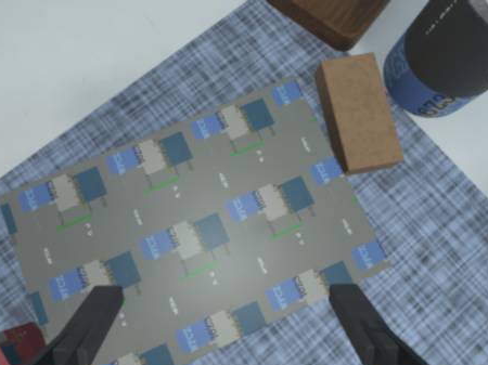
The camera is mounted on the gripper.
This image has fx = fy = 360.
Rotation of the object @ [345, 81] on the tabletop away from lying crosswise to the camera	79°
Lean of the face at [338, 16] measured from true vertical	90°
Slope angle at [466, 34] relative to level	90°
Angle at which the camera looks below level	77°
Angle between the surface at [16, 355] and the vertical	0°
